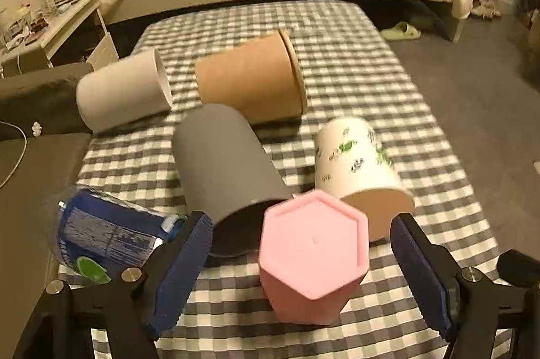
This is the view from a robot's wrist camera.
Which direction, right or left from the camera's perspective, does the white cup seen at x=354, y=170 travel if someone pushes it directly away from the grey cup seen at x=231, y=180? right
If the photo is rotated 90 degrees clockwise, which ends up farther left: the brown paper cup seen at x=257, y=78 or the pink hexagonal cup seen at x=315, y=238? the pink hexagonal cup
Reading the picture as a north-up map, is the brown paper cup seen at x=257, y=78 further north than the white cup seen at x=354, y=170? yes
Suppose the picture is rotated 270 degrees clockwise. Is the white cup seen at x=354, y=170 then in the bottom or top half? top
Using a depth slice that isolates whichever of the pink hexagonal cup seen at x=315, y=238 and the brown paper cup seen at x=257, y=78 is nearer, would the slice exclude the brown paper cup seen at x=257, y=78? yes
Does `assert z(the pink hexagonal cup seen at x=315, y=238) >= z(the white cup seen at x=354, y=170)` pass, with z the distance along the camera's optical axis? no
